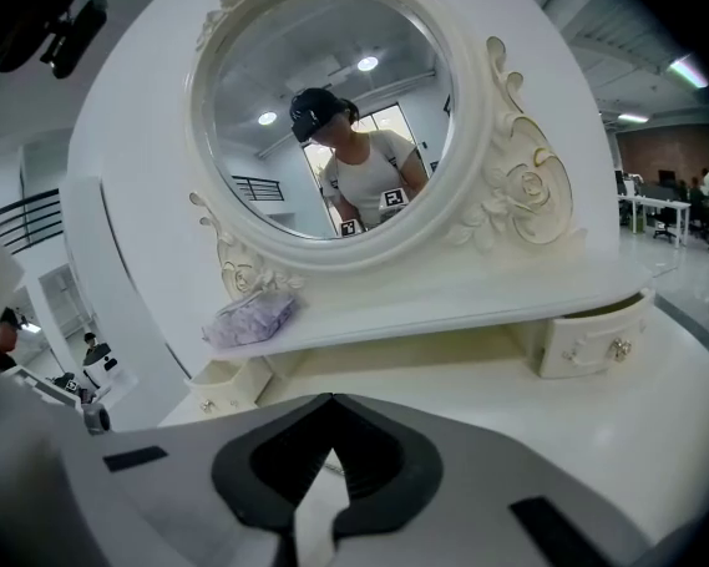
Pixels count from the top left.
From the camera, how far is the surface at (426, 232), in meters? 0.249
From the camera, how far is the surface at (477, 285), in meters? 0.229
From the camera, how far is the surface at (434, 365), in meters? 0.237
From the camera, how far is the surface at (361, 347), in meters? 0.330
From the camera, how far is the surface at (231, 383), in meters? 0.211
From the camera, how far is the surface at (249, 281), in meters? 0.342
